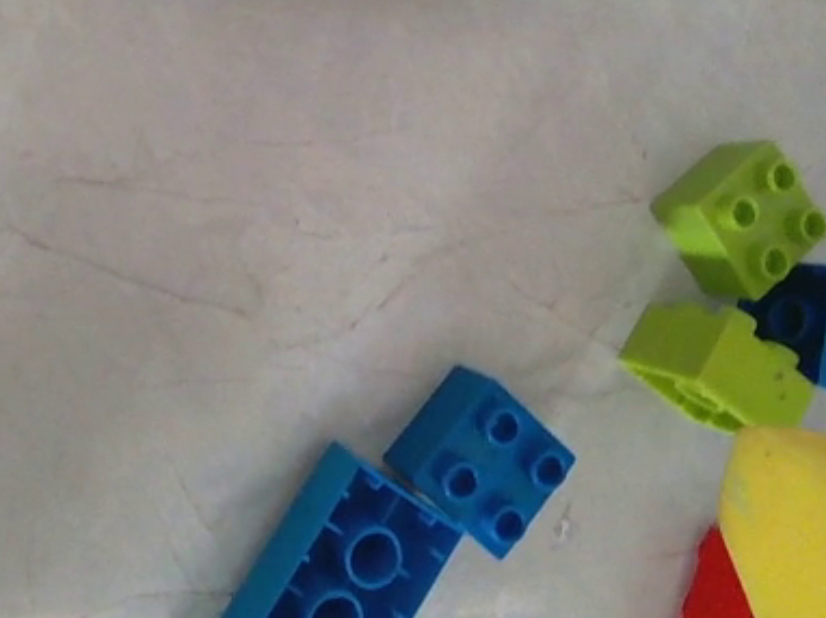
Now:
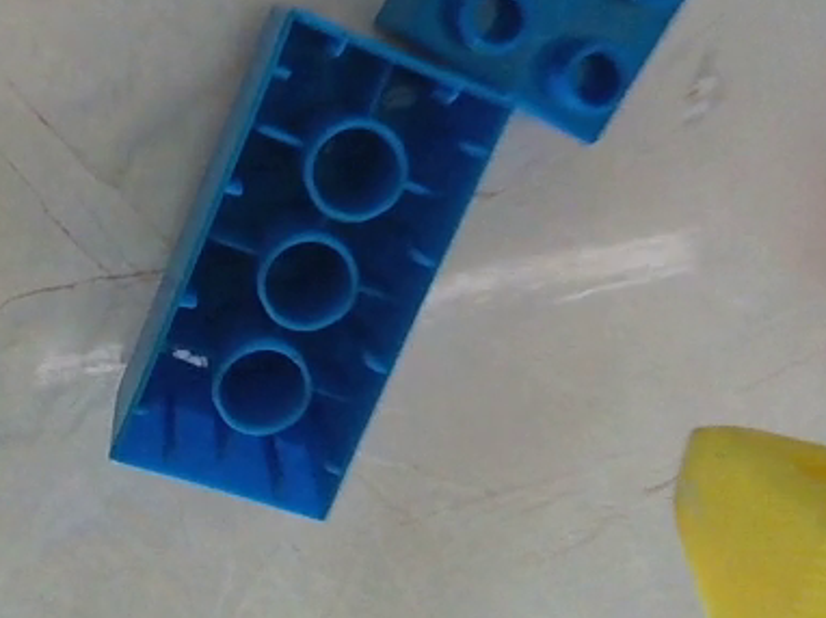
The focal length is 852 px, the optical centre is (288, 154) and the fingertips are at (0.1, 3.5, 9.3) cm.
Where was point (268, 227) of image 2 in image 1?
[313, 580]
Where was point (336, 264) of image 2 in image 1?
[351, 612]
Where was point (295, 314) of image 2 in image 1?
out of view
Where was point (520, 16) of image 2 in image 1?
[474, 484]
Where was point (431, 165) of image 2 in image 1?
[411, 558]
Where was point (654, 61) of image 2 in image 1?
[539, 514]
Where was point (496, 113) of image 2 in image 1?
[453, 535]
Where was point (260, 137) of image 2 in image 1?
[326, 529]
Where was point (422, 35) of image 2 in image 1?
[418, 480]
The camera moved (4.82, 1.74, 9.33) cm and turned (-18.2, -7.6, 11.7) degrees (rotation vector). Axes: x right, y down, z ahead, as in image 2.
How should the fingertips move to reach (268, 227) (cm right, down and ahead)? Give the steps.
Same point in image 1: (313, 580)
Lens distortion: small
Corrected for the turn = (313, 580) rotated by (18.2, 7.6, -11.7) degrees = (473, 262)
Shift in x = 473 − 268 = 205 px
Pixels from centre = 473 − 288 = 185 px
Depth = (focal length × move right − pixels from centre × move ahead) / shift = (852 × 4.82 − 185 × 9.33) / 205 = (4106.64 − 1726.05) / 205 = 2380.59 / 205 = 11.6 cm
Right of the camera = (x − centre x) × depth / focal length = (268 − 288) × 11.6 / 852 = -0.3 cm
Down from the camera = (y − centre y) × depth / focal length = (227 − 154) × 11.6 / 852 = 1.0 cm
Offset = (right, down, depth) − fingertips = (-0.3, 1.0, 11.6) − (0.1, 3.5, 9.3) = (-0.4, -2.5, 2.3) cm
Between the fingers? no
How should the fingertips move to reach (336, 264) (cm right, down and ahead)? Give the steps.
Same point in image 1: (351, 612)
Lens distortion: small
Corrected for the turn = (351, 612) rotated by (18.2, 7.6, -11.7) degrees = (513, 282)
Shift in x = 513 − 336 = 177 px
Pixels from centre = 513 − 288 = 225 px
Depth = (focal length × move right − pixels from centre × move ahead) / shift = (852 × 4.82 − 225 × 9.33) / 177 = (4106.64 − 2099.25) / 177 = 2007.39 / 177 = 11.3 cm
Right of the camera = (x − centre x) × depth / focal length = (336 − 288) × 11.3 / 852 = 0.6 cm
Down from the camera = (y − centre y) × depth / focal length = (264 − 154) × 11.3 / 852 = 1.5 cm
Offset = (right, down, depth) − fingertips = (0.6, 1.5, 11.3) − (0.1, 3.5, 9.3) = (0.5, -2.0, 2.0) cm
Between the fingers? no
